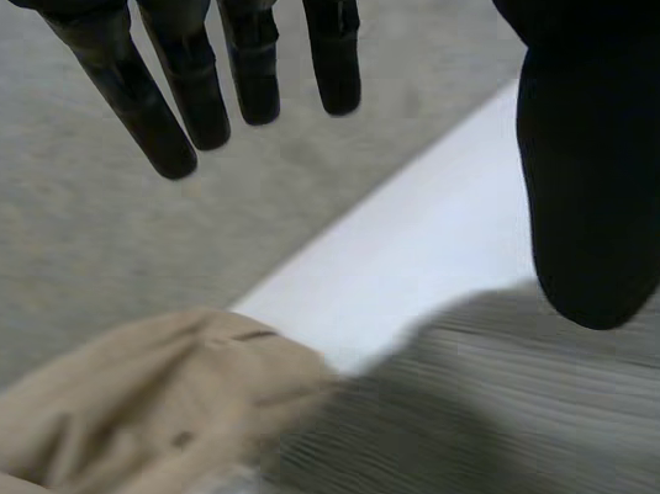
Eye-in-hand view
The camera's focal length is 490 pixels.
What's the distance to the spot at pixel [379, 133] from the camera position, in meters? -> 0.663
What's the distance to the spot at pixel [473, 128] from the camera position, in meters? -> 0.633
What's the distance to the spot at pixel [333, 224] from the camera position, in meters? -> 0.647
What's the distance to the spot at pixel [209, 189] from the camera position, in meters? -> 0.572
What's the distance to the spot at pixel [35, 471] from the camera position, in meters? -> 0.286
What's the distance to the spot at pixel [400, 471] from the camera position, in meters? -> 0.238
